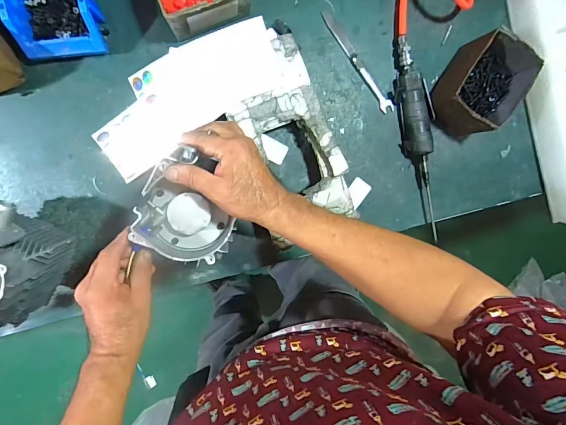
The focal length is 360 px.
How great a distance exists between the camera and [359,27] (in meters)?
0.617

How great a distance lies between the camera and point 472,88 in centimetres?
61.1

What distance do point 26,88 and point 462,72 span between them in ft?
2.285

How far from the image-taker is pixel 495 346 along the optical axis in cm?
26.9

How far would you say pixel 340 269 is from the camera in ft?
1.268

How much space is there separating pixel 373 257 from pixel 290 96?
0.311 meters

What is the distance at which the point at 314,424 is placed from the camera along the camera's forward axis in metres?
0.245

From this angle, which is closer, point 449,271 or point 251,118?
point 449,271

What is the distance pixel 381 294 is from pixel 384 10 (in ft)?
1.632

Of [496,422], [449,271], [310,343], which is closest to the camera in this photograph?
[496,422]

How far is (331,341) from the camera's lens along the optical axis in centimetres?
42.2

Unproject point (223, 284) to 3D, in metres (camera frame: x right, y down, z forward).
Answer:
(-0.204, 0.249, 1.251)

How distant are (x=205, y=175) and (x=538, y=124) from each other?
24.56 inches

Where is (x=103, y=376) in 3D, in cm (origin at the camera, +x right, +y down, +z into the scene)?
(-19.0, 17.3, 38.7)

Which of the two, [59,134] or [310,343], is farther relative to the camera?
[59,134]

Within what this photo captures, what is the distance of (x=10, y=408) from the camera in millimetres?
1463

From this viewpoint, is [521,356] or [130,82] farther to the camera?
[130,82]

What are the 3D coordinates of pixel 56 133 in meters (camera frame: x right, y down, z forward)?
(-0.371, -0.130, 0.596)

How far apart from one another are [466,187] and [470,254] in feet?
3.094

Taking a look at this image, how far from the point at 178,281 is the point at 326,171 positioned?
323 mm

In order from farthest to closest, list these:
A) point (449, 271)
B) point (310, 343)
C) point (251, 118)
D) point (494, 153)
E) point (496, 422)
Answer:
point (494, 153), point (251, 118), point (310, 343), point (449, 271), point (496, 422)

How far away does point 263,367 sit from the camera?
36.5 centimetres

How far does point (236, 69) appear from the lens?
1.800 feet
